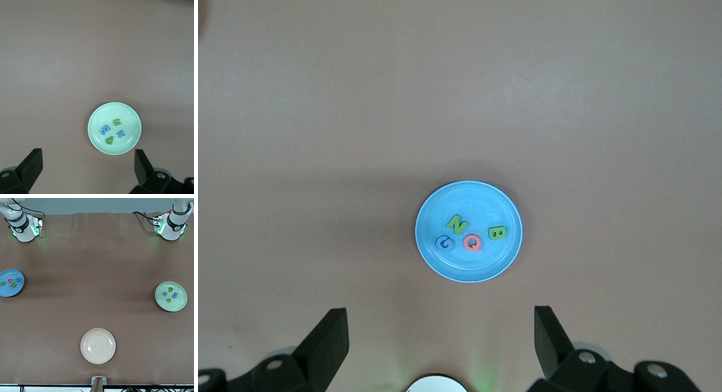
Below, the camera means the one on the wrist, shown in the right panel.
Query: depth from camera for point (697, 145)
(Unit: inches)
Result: 21.8 in.
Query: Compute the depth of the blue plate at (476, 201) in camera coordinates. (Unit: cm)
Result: 59.0 cm.
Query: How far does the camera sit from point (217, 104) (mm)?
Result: 578 mm.
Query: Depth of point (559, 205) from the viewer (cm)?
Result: 58.8 cm.
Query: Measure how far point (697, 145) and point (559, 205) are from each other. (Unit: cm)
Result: 26.0 cm.
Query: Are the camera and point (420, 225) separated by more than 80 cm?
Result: No.
